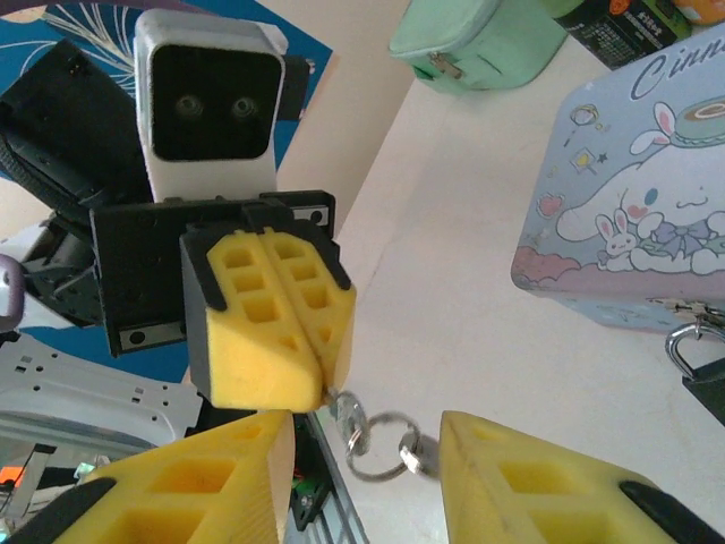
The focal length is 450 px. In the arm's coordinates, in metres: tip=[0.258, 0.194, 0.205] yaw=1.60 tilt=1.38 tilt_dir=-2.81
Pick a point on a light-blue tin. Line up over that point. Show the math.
Light-blue tin: at (634, 215)
Spot straight below the gripper: right of the image
Gap right in the image: about 0.037 m (measured parallel to the ground, though from here the point appears left of the landing spot)
Gap up in the image: about 0.116 m
Image right, in the arm's axes = (cos(yaw), sin(yaw)) = (cos(1.60), sin(1.60)) = (-0.029, 1.000)
Image up, in the arm's axes = (-sin(yaw), cos(yaw)) = (-1.000, -0.029)
Move = gap right * image right + gap up * image up = 0.037 * (-0.029, 1.000) + 0.116 * (-1.000, -0.029) = (-0.117, 0.034) m
Target = tip + move = (0.258, 0.194) + (-0.117, 0.034) = (0.141, 0.228) m
Length of the move = sqrt((-0.117)^2 + 0.034^2) = 0.122 m
Already lined up (within 0.02 m)? 0.122 >= 0.02, so no
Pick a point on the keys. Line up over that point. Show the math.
Keys: at (380, 436)
Spot straight below the gripper: right of the image
Gap right in the image: about -0.268 m
Gap up in the image: about 0.138 m
Image right, in the arm's axes = (cos(yaw), sin(yaw)) = (cos(1.60), sin(1.60)) = (-0.029, 1.000)
Image up, in the arm's axes = (-sin(yaw), cos(yaw)) = (-1.000, -0.029)
Move = gap right * image right + gap up * image up = -0.268 * (-0.029, 1.000) + 0.138 * (-1.000, -0.029) = (-0.130, -0.272) m
Target = tip + move = (0.258, 0.194) + (-0.130, -0.272) = (0.128, -0.078) m
Length of the move = sqrt((-0.130)^2 + (-0.272)^2) = 0.301 m
Already lined up (within 0.02 m)? 0.301 >= 0.02, so no
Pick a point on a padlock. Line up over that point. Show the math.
Padlock: at (693, 354)
Spot straight below the gripper: right of the image
Gap right in the image: about 0.009 m (measured parallel to the ground, though from here the point appears left of the landing spot)
Gap up in the image: about 0.085 m
Image right, in the arm's axes = (cos(yaw), sin(yaw)) = (cos(1.60), sin(1.60)) = (-0.029, 1.000)
Image up, in the arm's axes = (-sin(yaw), cos(yaw)) = (-1.000, -0.029)
Move = gap right * image right + gap up * image up = 0.009 * (-0.029, 1.000) + 0.085 * (-1.000, -0.029) = (-0.085, 0.007) m
Target = tip + move = (0.258, 0.194) + (-0.085, 0.007) = (0.173, 0.201) m
Length of the move = sqrt((-0.085)^2 + 0.007^2) = 0.085 m
Already lined up (within 0.02 m)? 0.085 >= 0.02, so no
